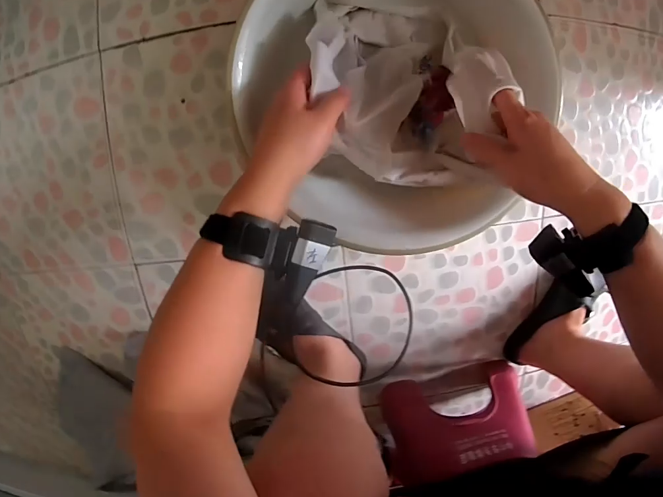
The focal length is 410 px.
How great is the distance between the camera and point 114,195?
496 mm

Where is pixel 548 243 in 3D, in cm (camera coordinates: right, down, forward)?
(18.4, -0.1, 30.9)

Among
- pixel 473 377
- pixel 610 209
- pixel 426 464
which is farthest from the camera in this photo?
pixel 473 377

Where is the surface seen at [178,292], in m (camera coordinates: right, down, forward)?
(-0.113, 0.034, 0.283)

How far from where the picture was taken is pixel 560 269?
1.005 ft

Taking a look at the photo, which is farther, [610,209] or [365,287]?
[365,287]

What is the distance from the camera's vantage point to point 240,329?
295 millimetres

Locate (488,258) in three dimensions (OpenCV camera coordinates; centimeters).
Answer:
(23.0, 1.8, 56.7)

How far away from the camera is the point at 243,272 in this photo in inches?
11.51

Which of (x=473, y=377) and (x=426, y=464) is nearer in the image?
(x=426, y=464)

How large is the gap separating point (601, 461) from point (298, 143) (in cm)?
43.2

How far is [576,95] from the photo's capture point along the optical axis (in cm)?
47.6

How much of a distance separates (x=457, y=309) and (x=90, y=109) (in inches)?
23.66

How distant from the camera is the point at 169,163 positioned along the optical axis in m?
0.483

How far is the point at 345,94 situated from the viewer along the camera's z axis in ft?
1.144

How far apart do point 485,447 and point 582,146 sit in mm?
463

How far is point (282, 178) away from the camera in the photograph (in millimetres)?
298

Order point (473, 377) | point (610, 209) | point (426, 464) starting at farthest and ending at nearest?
point (473, 377), point (426, 464), point (610, 209)

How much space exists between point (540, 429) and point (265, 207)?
0.665 m

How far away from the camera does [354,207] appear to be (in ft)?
1.459

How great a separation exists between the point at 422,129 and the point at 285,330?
299 mm

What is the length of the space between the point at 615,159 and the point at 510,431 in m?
0.455
